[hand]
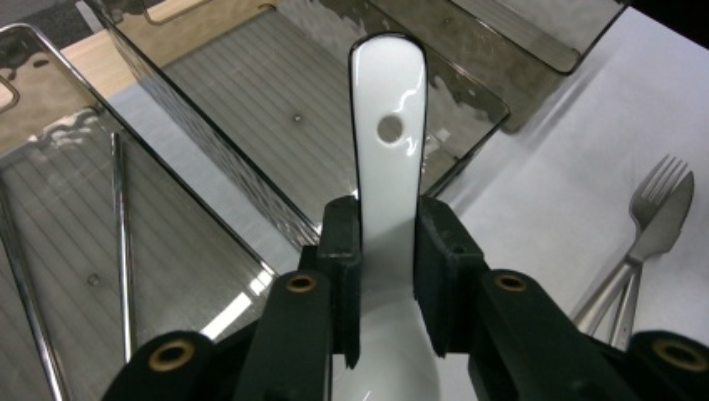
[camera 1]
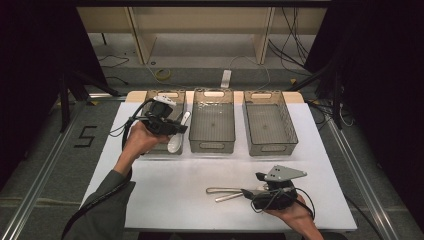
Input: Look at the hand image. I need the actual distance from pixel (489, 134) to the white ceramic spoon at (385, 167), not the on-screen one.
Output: Looks like 16.3 centimetres.
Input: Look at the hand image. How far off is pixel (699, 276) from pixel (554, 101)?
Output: I get 18.5 centimetres.
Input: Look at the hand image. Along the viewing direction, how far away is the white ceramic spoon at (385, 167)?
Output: The camera is 8.2 centimetres from the white ceramic spoon at (385, 167).
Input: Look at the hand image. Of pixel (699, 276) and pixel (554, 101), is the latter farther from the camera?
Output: Yes.
